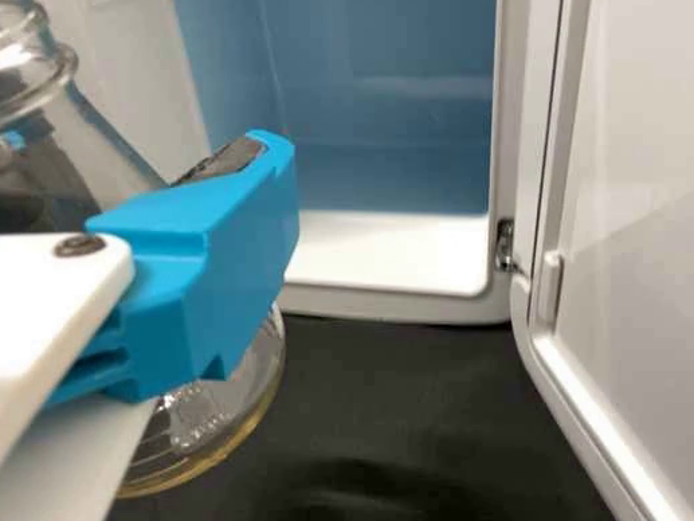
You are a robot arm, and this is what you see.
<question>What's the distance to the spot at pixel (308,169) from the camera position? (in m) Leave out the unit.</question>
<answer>0.504</answer>
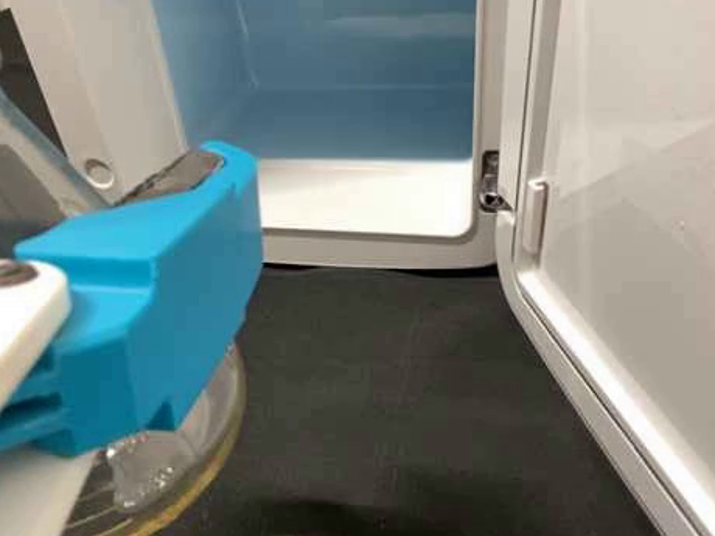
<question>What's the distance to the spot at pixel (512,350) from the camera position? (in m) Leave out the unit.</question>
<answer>0.339</answer>
